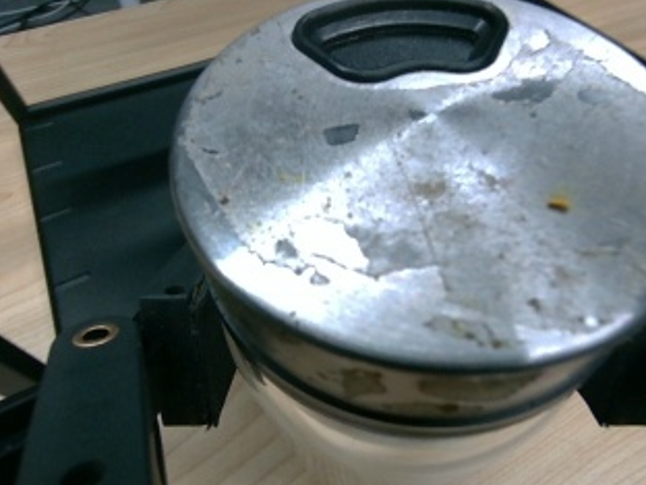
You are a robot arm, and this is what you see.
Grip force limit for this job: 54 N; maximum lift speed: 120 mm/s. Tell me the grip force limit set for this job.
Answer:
The grip force limit for this job is 54 N.
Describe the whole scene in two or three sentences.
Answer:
A round container with a scuffed, stained metal lid sits between dark gripper parts, seen from above at an angle. Below and behind it are a black object and a surface with a light wood look. A few cables are visible in the top left corner.
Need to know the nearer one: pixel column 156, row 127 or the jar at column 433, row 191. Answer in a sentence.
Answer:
Out of pixel column 156, row 127 and the jar at column 433, row 191, closest to the camera is the jar at column 433, row 191.
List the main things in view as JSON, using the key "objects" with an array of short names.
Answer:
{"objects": ["round container with a metal lid", "black gripper parts", "wood-look surface", "black object behind the container", "cables"]}
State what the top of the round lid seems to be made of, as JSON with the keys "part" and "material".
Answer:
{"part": "top of the round lid", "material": "metal"}
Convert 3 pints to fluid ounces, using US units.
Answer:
In US units, 3 pints is 48 fluid ounces.
